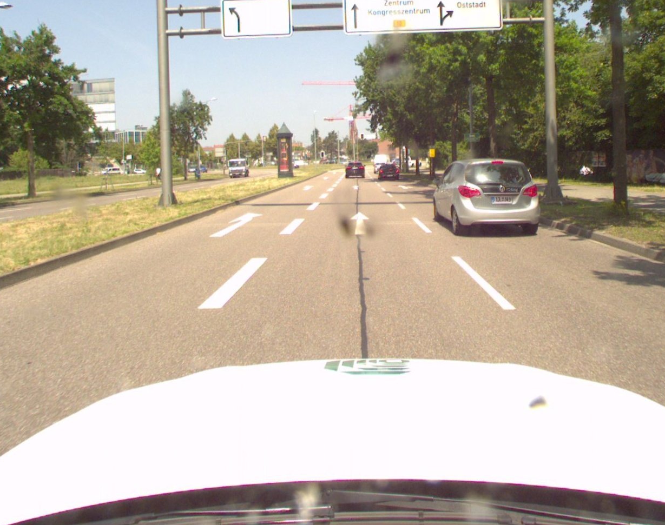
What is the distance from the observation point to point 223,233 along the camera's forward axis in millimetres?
11887

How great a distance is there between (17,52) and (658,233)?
34.8 metres

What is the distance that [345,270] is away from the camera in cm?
756

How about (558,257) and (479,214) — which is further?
(479,214)

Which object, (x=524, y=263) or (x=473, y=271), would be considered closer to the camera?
(x=473, y=271)

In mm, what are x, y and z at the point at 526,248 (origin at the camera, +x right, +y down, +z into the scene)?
(3383, -249, 9020)

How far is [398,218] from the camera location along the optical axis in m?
14.0

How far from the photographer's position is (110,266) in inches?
326

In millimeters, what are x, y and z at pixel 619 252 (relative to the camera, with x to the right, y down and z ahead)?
(4623, -156, 8309)

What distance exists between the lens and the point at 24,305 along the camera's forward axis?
618 centimetres

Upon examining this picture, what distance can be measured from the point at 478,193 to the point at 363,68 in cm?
3103

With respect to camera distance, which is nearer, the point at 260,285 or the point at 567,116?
the point at 260,285

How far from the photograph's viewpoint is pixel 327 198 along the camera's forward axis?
2229cm

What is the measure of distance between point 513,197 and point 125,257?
7.01 metres

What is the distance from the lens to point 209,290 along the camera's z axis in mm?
6655

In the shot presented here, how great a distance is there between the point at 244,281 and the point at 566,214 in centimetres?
878

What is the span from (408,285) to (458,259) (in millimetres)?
1841

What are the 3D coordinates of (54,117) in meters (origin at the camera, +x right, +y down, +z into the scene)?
(-17.93, -9.35, 33.93)

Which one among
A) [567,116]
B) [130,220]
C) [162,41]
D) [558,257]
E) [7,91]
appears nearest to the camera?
[558,257]

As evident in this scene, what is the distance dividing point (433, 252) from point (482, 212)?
1640 mm

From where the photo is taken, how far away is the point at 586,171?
2953 cm

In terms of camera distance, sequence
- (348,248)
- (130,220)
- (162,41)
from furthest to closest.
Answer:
(162,41) → (130,220) → (348,248)

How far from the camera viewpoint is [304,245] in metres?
9.84
